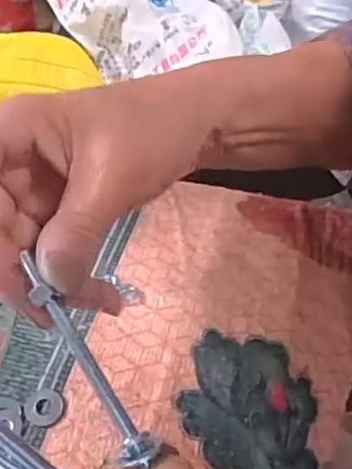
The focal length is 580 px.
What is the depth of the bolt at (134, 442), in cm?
21.1
